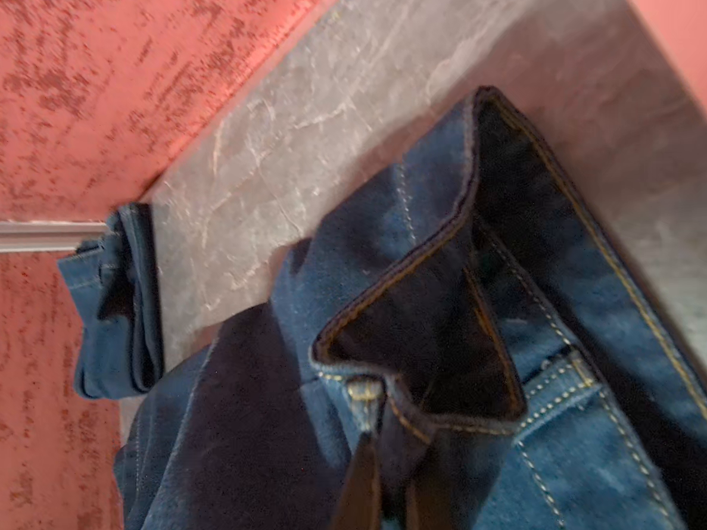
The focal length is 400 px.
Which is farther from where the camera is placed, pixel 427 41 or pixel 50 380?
pixel 50 380

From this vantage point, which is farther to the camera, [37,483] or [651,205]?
[37,483]

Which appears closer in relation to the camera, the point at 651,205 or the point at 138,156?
the point at 651,205

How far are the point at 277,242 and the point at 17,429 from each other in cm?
60.3

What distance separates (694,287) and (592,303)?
2.8cm

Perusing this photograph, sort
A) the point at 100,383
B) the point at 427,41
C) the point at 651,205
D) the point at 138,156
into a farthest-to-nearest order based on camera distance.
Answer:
1. the point at 100,383
2. the point at 138,156
3. the point at 427,41
4. the point at 651,205

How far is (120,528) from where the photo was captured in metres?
0.710

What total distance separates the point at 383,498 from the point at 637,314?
98mm

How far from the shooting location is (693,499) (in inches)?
4.55

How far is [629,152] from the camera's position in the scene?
0.123 meters

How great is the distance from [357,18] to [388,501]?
0.725 ft

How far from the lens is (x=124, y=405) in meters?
0.638

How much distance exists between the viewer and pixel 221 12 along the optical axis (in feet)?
0.891

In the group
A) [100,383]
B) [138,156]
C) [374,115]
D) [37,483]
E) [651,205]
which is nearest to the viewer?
[651,205]

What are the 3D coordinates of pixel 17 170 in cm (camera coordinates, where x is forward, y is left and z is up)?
(47.1, 37.0, 10.2)

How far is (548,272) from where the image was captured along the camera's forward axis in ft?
0.460

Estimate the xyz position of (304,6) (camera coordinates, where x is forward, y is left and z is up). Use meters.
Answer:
(0.258, 0.032, 0.162)

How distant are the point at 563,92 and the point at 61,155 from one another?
0.503 meters

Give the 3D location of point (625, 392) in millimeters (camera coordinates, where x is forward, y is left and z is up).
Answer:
(126, -87, -38)

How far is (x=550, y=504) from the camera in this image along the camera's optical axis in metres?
0.139

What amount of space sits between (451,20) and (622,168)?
9.8cm

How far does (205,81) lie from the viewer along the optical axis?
0.353 m

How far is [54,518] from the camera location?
0.663 metres
